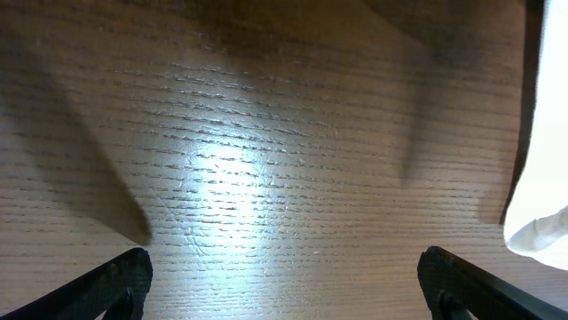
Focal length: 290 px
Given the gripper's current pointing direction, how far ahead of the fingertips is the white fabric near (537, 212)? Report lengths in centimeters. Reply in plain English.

Only counting the approach direction, the white fabric near (537, 212) is forward of the fingertip plane by 4.6 centimeters.

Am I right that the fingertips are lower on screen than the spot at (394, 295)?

No.

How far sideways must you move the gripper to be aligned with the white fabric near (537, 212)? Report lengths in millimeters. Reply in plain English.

To line the gripper up with the white fabric near (537, 212), it needs to move 126 millimeters right.

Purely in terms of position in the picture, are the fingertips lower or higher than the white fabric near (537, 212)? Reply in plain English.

In the picture, the fingertips appear lower than the white fabric near (537, 212).

